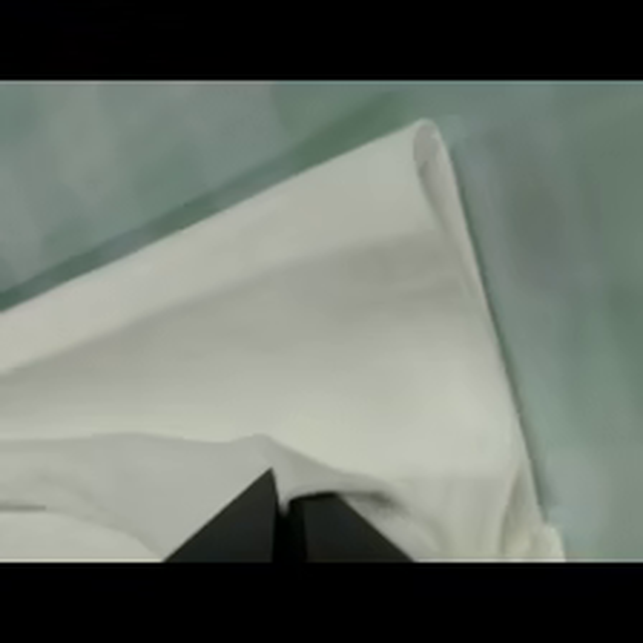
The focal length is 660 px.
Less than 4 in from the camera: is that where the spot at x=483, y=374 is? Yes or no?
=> no
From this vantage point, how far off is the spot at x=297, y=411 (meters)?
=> approx. 0.239 m
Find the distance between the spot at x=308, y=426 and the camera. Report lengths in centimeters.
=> approx. 23.7 cm
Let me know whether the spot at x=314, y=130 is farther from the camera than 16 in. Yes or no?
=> no
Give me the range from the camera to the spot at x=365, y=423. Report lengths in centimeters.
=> approx. 22.3 cm
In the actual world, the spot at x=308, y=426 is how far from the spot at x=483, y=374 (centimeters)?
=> approx. 6.7 cm
